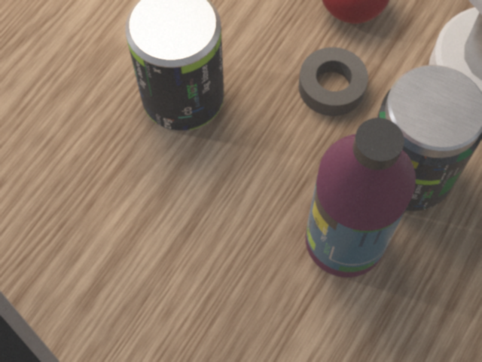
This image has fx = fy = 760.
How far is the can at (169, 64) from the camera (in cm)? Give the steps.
True size ≈ 7.1 cm
Opposite edges: (133, 66), (222, 62)
Apparent size = √((222 − 133)² + (66 − 62)²) = 89 px
Depth = focal length × true size ÷ apparent size = 760 × 7.1 ÷ 89 = 60.6 cm
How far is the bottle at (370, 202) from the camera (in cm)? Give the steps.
True size ≈ 6.3 cm
Opposite edges: (317, 175), (400, 217)
Apparent size = √((400 − 317)² + (217 − 175)²) = 93 px
Depth = focal length × true size ÷ apparent size = 760 × 6.3 ÷ 93 = 51.5 cm
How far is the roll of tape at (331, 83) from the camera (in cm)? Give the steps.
True size ≈ 6.3 cm
Opposite edges: (324, 115), (340, 48)
Apparent size = √((340 − 324)² + (115 − 48)²) = 69 px
Depth = focal length × true size ÷ apparent size = 760 × 6.3 ÷ 69 = 69.4 cm
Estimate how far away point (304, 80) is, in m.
0.669
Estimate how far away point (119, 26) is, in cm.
71.7
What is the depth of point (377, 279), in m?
0.613
